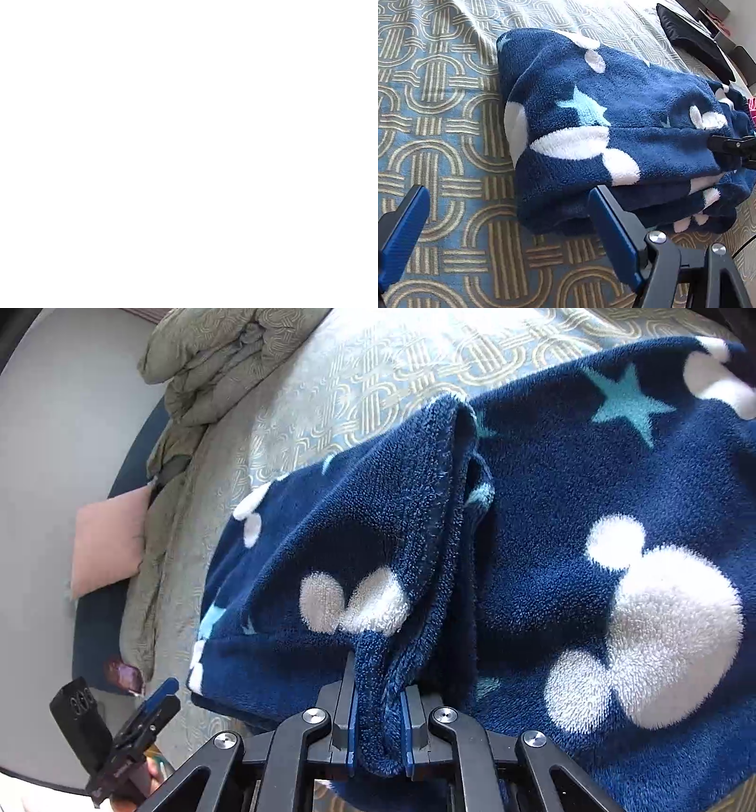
Operator: what is distance of the spot at pixel (515, 20) to the camera
Robot: 31.7 cm.
Operator: Looking at this photo, what's the depth of the black cushion located at (690, 42)?
Robot: 51.9 cm.
Operator: Which of the spot at pixel (417, 88) or the spot at pixel (603, 207) is the shorter distance from the camera?
Robot: The spot at pixel (603, 207).
